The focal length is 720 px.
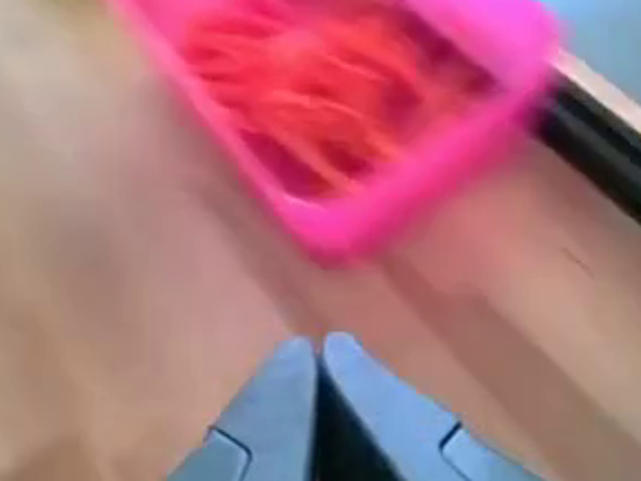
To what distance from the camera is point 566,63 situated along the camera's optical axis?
33.0 centimetres

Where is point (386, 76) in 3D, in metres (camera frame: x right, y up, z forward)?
(0.029, 0.073, 0.329)

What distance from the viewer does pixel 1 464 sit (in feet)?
0.933

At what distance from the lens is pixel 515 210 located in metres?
0.317

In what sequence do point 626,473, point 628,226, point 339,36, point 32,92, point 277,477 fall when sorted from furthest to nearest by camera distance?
point 32,92 → point 339,36 → point 628,226 → point 626,473 → point 277,477

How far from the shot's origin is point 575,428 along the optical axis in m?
0.272

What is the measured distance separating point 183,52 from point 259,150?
80mm

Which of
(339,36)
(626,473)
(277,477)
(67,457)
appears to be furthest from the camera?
(339,36)

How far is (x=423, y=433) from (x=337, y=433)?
13 millimetres

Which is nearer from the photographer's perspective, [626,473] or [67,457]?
[626,473]

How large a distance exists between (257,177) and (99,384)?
11.3 cm

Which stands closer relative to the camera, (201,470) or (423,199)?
(201,470)

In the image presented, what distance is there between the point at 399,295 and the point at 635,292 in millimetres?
91

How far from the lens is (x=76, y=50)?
392 millimetres

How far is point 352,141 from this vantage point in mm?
316

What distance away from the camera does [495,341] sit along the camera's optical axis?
0.291 m

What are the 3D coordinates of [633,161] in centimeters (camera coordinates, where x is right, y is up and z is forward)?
(12.5, 3.2, 30.4)

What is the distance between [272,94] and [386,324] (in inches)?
4.52

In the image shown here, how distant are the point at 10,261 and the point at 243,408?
28.9cm

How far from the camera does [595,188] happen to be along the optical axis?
1.045 feet

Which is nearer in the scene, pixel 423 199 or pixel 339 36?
pixel 423 199

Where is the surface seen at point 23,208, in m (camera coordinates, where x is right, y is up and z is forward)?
(-0.147, 0.016, 0.345)

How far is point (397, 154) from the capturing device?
0.309 metres
